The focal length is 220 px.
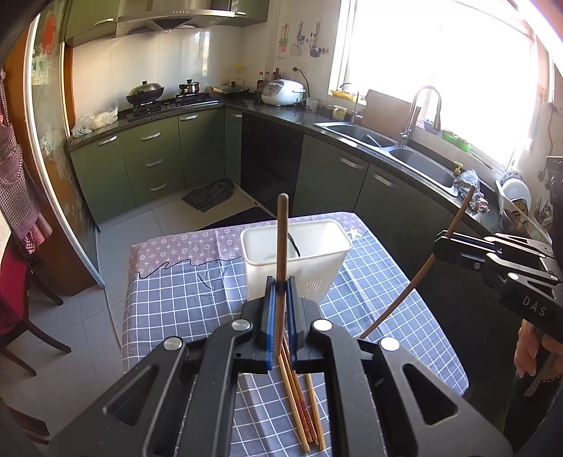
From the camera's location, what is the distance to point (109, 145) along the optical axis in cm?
106.3

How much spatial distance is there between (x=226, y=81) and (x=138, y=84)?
0.917 m

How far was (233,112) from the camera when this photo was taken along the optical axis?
1454 mm

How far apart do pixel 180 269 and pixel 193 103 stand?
1552 mm

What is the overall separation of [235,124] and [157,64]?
1.027 metres

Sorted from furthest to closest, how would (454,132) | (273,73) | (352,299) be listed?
(273,73)
(454,132)
(352,299)

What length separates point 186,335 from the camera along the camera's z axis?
31.0cm

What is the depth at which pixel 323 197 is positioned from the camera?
1.150 m

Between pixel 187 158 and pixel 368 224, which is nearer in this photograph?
pixel 368 224

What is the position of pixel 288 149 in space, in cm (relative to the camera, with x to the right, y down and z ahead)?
(5.2, -46.8, 119.5)

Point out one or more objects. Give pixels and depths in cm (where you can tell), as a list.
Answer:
- dark chair [21, 316]
- brown chopstick [282, 243]: 11.4 cm
- white utensil holder [293, 257]
- double sink [387, 144]
- blue checked cloth [183, 302]: 35.5 cm

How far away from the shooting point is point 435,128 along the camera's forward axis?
0.754 m

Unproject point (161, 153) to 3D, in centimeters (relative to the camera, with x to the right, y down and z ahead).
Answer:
(-90.6, -59.1, 141.0)

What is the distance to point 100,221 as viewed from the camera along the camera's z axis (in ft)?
4.341

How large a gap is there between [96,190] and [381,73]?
2218 mm

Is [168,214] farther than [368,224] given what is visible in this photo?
Yes

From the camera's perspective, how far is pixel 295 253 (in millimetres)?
313

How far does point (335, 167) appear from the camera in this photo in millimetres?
1001
